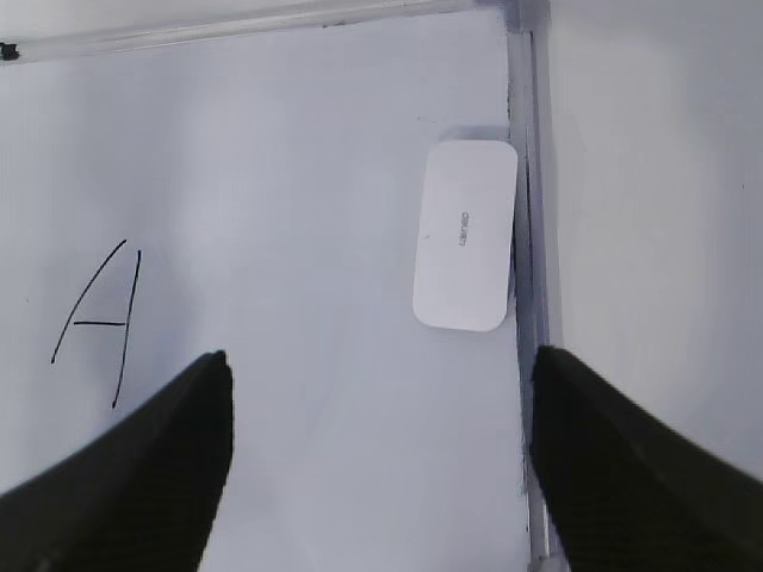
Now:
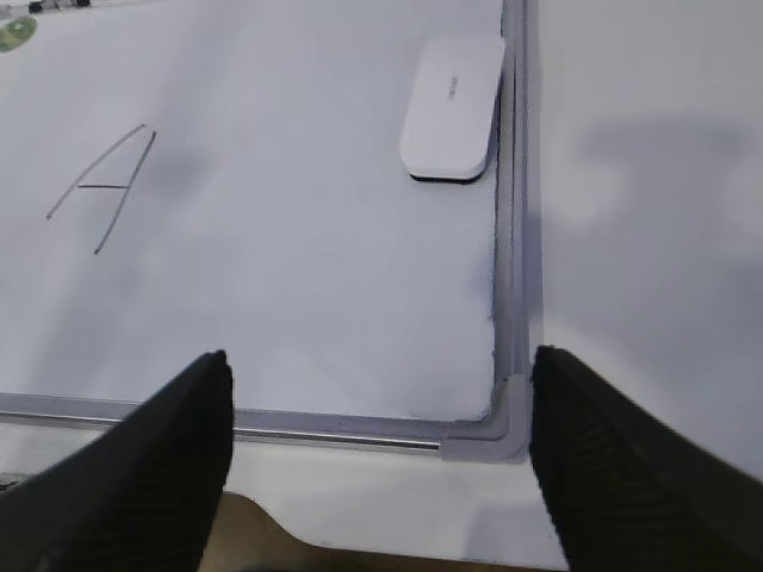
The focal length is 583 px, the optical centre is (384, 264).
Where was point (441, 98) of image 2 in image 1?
[452, 240]
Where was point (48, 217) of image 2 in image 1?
[51, 361]
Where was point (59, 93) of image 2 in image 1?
[20, 195]
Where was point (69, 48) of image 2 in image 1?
[15, 128]
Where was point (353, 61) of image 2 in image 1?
[343, 154]
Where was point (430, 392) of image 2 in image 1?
out of view
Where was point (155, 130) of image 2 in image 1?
[139, 248]
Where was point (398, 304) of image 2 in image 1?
[429, 472]
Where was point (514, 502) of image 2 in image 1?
out of view
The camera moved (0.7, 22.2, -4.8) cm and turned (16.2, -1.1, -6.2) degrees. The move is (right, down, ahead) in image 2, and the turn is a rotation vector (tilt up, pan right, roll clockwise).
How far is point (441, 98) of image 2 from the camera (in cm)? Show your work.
In image 1: (452, 240)
Lens distortion: small
With the camera's turn undone = (452, 240) rotated by (-16.2, 1.1, 6.2) degrees = (459, 416)
Parallax in y = 416 − 98 = 318 px
Pixels from centre = 416 − 264 = 152 px
Depth = (focal length × move down − pixels from centre × move ahead) ÷ parallax = (583 × 22.2 − 152 × (-4.8)) ÷ 318 = (12942.6 − (-729.6)) ÷ 318 = 13672.2 ÷ 318 = 43.0 cm
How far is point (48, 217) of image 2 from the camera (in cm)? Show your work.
In image 1: (51, 361)
Lens distortion: small
With the camera's turn undone = (51, 361) rotated by (-16.2, 1.1, 6.2) degrees = (20, 501)
Parallax in y = 501 − 217 = 284 px
Pixels from centre = 501 − 264 = 237 px
Depth = (focal length × move down − pixels from centre × move ahead) ÷ parallax = (583 × 22.2 − 237 × (-4.8)) ÷ 284 = (12942.6 − (-1137.6)) ÷ 284 = 14080.2 ÷ 284 = 49.6 cm
